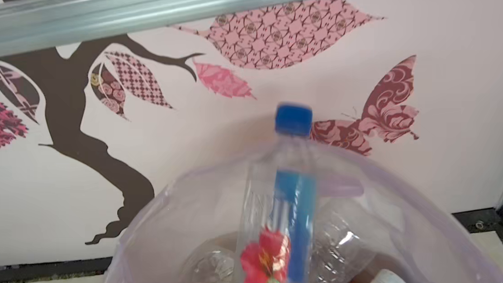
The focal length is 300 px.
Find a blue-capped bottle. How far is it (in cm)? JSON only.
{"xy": [274, 241], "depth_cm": 23.0}
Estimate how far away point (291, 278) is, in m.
0.228
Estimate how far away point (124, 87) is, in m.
0.340
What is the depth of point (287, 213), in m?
0.229
